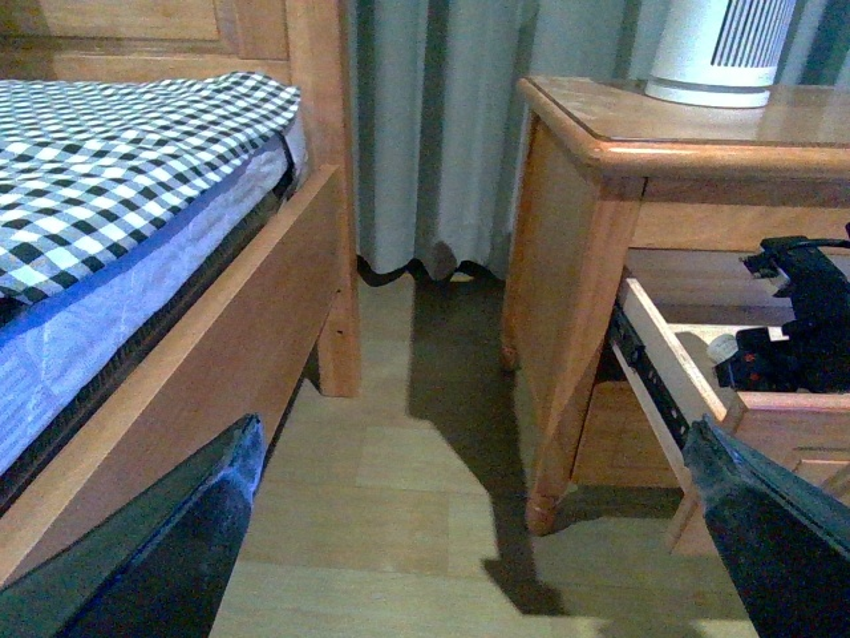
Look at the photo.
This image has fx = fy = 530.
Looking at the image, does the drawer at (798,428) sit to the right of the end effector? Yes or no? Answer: yes
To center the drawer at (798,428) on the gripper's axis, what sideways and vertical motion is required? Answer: 7.6 in to the right, 4.7 in down
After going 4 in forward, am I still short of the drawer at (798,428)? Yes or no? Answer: yes
